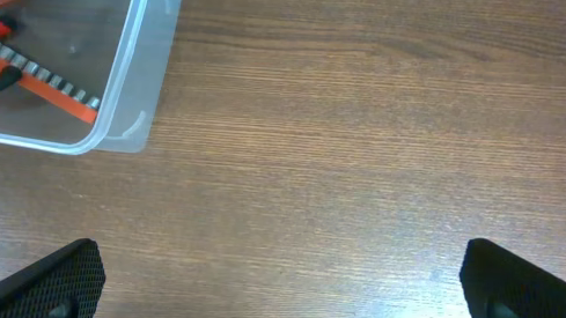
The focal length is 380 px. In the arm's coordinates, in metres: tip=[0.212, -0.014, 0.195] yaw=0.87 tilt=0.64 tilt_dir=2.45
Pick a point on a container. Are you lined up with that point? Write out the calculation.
Container: pixel (98, 14)
Where the gripper would land, going straight down: (280, 219)
Gap right in the image ≈ -0.164 m
Gap up in the image ≈ 0.179 m
Image right, in the arm's axes = (cos(yaw), sin(yaw)) = (cos(0.87), sin(0.87)) = (0.645, 0.764)
Image up, in the arm's axes = (-sin(yaw), cos(yaw)) = (-0.764, 0.645)
Move = gap right × image right + gap up × image up = -0.164 × (0.645, 0.764) + 0.179 × (-0.764, 0.645) = (-0.243, -0.010) m
New position = tip + move = (0.212, -0.014) + (-0.243, -0.010) = (-0.031, -0.024) m
Distance to move = √((-0.243)² + (-0.010)²) = 0.243 m
Lined up (within 0.02 m)? 0.243 ≥ 0.02, so no
